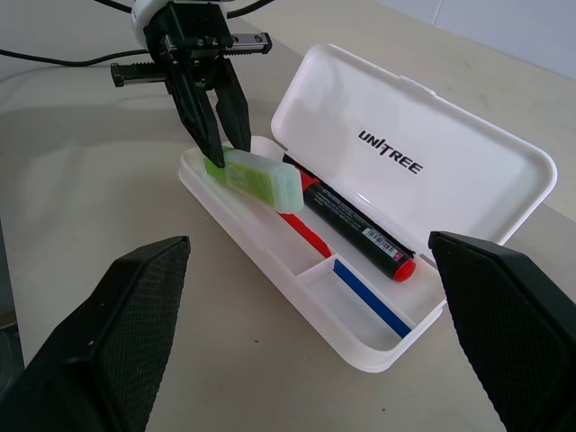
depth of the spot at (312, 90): 269 millimeters
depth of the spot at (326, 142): 271 millimeters
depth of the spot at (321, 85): 264 millimeters
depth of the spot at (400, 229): 241 millimeters
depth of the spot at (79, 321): 61 millimeters
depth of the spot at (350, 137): 257 millimeters
